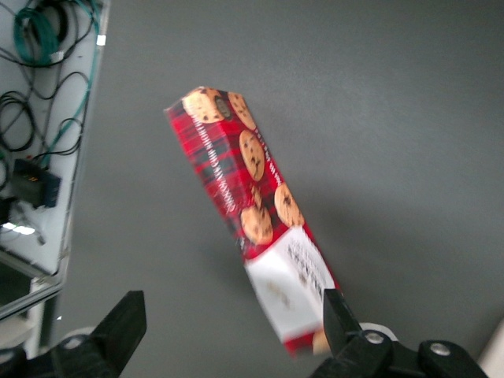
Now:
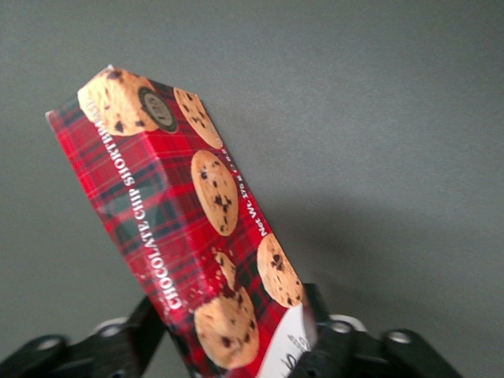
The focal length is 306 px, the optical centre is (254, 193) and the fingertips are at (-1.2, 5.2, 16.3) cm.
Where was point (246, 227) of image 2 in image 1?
[269, 178]
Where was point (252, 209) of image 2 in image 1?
[272, 168]
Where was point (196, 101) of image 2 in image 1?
[240, 99]
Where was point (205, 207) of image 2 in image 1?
[246, 163]
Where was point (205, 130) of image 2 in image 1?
[246, 118]
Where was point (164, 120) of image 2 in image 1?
[226, 114]
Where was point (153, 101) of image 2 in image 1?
[221, 103]
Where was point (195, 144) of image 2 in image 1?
[241, 127]
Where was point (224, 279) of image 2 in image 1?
[256, 201]
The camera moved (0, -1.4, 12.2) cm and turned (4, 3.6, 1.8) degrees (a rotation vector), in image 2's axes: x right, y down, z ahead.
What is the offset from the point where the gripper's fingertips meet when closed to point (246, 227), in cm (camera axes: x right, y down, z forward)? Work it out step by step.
In image 1: (269, 178)
Lens distortion: small
Without the rotation = (269, 178) rotated by (-4, -3.6, -1.8) degrees = (250, 199)
Disparity in y = 199 - 227 = -28 px
Pixels from centre = 199 - 193 = 6 px
Depth = (focal length * move down - pixels from centre * move ahead) / disparity = (306 * (-1.4) - 6 * 12.2) / (-28) = (-428.4 - 73.2) / (-28) = -501.6 / (-28) = 17.9 cm
Right of the camera = (x - centre x) * depth / focal length = (246 - 254) * 17.9 / 306 = -0.5 cm
Down from the camera = (y - centre y) * depth / focal length = (227 - 193) * 17.9 / 306 = 2.0 cm
Offset = (right, down, depth) - fingertips = (-0.5, 2.0, 17.9) - (-1.2, 5.2, 16.3) = (0.7, -3.2, 1.6) cm
Would the fingertips close on that exact spot? no
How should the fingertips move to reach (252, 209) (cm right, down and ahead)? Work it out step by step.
In image 1: (272, 168)
Lens distortion: small
Without the rotation = (272, 168) rotated by (-4, -3.6, -1.8) degrees = (252, 189)
Disparity in y = 189 - 209 = -20 px
Pixels from centre = 189 - 193 = -4 px
Depth = (focal length * move down - pixels from centre * move ahead) / disparity = (306 * (-1.4) - (-4) * 12.2) / (-20) = (-428.4 - (-48.8)) / (-20) = -379.6 / (-20) = 19.0 cm
Right of the camera = (x - centre x) * depth / focal length = (252 - 254) * 19.0 / 306 = -0.1 cm
Down from the camera = (y - centre y) * depth / focal length = (209 - 193) * 19.0 / 306 = 1.0 cm
Offset = (right, down, depth) - fingertips = (-0.1, 1.0, 19.0) - (-1.2, 5.2, 16.3) = (1.1, -4.2, 2.7) cm
Would the fingertips close on that exact spot? no
